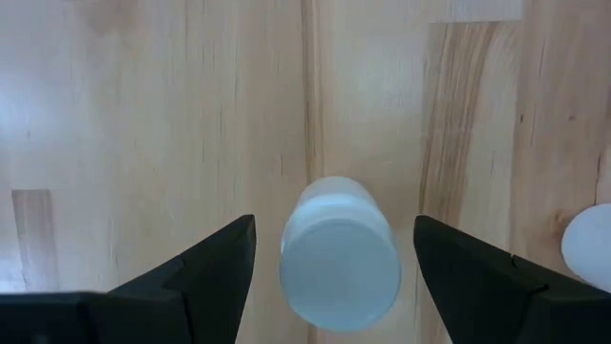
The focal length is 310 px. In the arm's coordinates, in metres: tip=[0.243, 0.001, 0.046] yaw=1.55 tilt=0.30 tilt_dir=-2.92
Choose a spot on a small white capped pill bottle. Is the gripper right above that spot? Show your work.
Small white capped pill bottle: pixel (340, 253)
Going straight down, the gripper lands at: (336, 229)
Error right in the image ≈ 0.001 m
Error up in the image ≈ -0.003 m
Image right, in the arm's axes = (cos(yaw), sin(yaw)) = (cos(1.55), sin(1.55)) = (0.021, 1.000)
Image up, in the arm's axes = (-sin(yaw), cos(yaw)) = (-1.000, 0.021)
Move = error right × image right + error up × image up = 0.001 × (0.021, 1.000) + (-0.003) × (-1.000, 0.021) = (0.003, 0.001) m
Goal = tip + move = (0.243, 0.001) + (0.003, 0.001) = (0.246, 0.002) m
Distance to move = √(0.003² + 0.001²) = 0.003 m
Lined up (within 0.02 m)? 0.003 < 0.02, so yes
